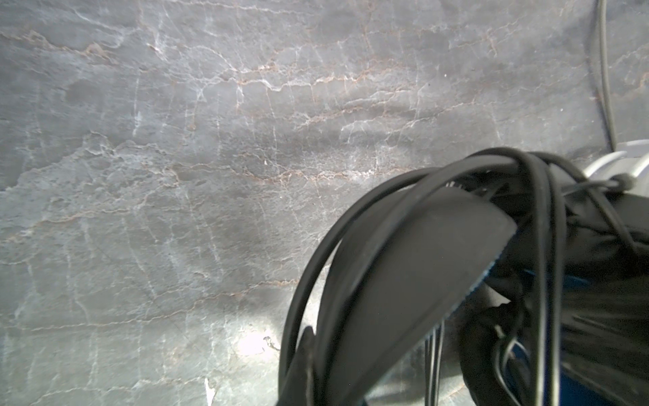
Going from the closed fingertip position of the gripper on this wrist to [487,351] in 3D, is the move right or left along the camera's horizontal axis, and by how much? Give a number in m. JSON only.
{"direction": "right", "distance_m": 0.116}

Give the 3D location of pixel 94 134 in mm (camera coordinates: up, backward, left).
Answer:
(34, -115, 116)

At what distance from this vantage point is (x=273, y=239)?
0.139m

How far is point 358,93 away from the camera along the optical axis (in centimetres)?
15.6

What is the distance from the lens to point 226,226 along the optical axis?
0.433ft

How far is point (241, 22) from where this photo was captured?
135mm

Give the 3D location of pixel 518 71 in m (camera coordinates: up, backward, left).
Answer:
(0.112, -0.200, -0.173)

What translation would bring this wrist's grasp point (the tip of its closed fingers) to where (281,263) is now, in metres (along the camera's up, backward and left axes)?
(0.017, -0.047, 0.024)

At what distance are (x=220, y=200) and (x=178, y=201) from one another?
0.069ft

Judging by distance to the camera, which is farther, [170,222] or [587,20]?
[587,20]

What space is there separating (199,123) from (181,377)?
13.3cm

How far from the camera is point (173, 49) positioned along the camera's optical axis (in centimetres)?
12.5

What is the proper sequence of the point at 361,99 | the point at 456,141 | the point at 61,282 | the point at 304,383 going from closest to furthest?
the point at 304,383, the point at 61,282, the point at 361,99, the point at 456,141

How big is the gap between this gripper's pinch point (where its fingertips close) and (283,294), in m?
0.052

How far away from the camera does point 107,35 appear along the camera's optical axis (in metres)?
0.117

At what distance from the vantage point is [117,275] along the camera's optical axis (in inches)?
4.61

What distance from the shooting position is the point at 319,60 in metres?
0.149

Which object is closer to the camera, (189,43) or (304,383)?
(304,383)

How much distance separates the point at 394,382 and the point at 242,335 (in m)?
0.113

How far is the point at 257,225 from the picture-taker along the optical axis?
137mm

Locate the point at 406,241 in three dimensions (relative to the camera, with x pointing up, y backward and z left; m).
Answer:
(-0.011, -0.078, -0.029)

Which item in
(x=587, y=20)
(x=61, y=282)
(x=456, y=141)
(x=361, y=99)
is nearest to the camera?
(x=61, y=282)

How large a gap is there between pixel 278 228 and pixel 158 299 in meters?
0.073

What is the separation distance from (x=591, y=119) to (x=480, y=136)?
0.487 feet

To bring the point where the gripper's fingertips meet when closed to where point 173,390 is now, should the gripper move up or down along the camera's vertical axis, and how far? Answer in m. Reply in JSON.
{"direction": "down", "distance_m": 0.043}

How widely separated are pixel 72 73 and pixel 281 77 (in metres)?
0.104
